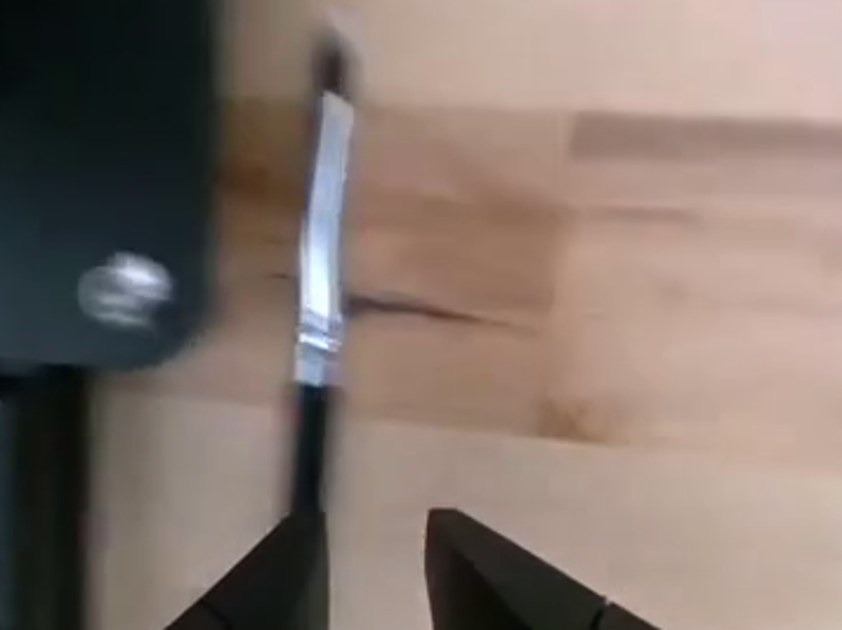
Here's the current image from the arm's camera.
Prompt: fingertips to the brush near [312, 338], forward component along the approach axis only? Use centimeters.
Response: 2.5

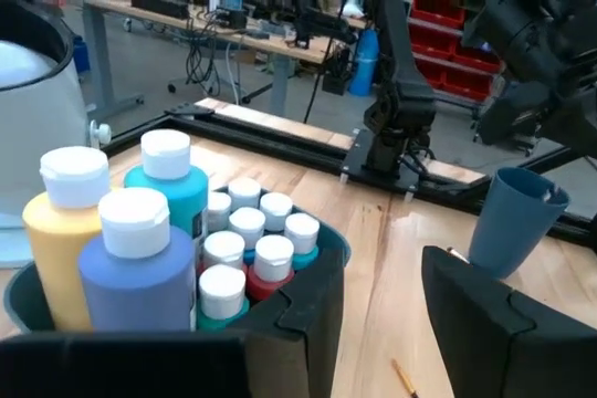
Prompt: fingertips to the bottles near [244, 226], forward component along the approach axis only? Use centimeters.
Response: 14.9

